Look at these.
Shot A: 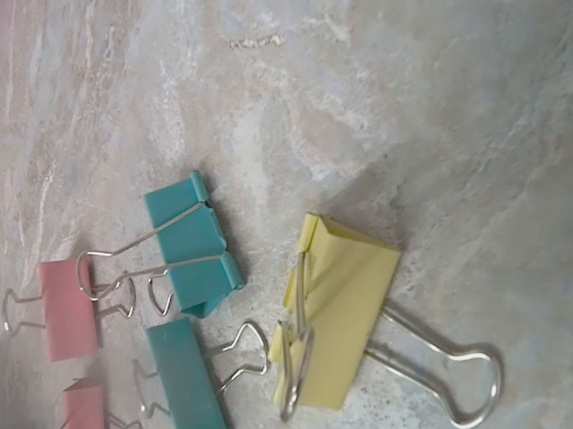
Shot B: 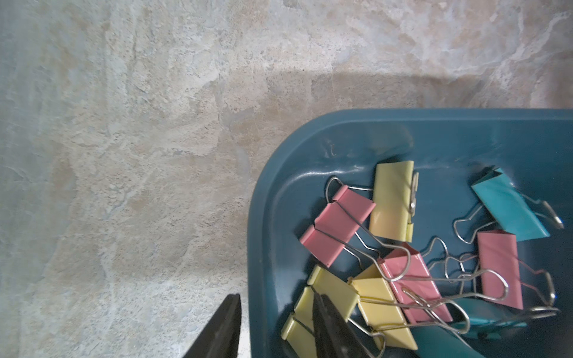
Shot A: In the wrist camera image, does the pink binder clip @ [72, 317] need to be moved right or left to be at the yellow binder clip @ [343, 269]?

Right

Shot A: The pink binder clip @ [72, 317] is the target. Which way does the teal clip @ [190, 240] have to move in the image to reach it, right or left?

Left

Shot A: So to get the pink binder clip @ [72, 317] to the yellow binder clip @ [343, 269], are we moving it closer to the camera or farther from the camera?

Closer

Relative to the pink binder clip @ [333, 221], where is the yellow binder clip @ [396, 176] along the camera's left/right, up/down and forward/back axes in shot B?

4.2 cm to the right / 2.8 cm up / 0.2 cm back

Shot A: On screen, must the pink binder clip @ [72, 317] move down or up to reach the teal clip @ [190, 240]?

Up

